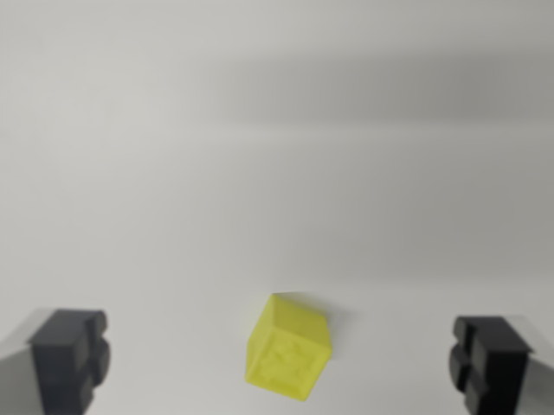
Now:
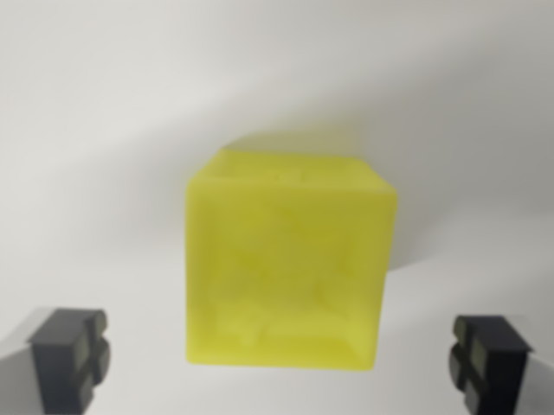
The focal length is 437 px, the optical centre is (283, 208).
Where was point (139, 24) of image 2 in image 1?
[261, 244]
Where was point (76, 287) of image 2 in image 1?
[187, 326]
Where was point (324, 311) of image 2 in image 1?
[295, 378]
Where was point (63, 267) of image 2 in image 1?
[186, 316]
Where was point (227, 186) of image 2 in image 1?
[282, 333]
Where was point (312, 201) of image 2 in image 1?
[305, 345]
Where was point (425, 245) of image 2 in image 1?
[335, 354]
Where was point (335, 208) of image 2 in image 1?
[312, 349]
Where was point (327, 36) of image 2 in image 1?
[327, 271]
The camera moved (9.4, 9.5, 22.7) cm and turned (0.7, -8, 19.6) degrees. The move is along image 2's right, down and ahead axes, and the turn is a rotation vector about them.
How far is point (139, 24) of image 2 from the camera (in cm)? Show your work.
Same point in image 1: (261, 244)
Lens distortion: small
With the camera's turn undone = (261, 244) rotated by (-0.7, 8, -19.6) degrees = (335, 244)
Disparity in y = 244 - 24 = 220 px
Pixels from centre = 244 - 208 = 36 px
Depth = (focal length * move down - pixels from centre * move ahead) / disparity = (437 * 9.5 - 36 * 22.7) / 220 = (4151.5 - 817.2) / 220 = 3334.3 / 220 = 15.2 cm
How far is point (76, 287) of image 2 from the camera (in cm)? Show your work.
Same point in image 1: (187, 326)
Lens distortion: small
With the camera's turn undone = (187, 326) rotated by (-0.7, 8, -19.6) degrees = (293, 345)
Disparity in x = 293 - 76 = 217 px
Pixels from centre = 293 - 283 = 10 px
Depth = (focal length * move right - pixels from centre * move ahead) / disparity = (437 * 9.4 - 10 * 22.7) / 217 = (4107.8 - 227) / 217 = 3880.8 / 217 = 17.9 cm
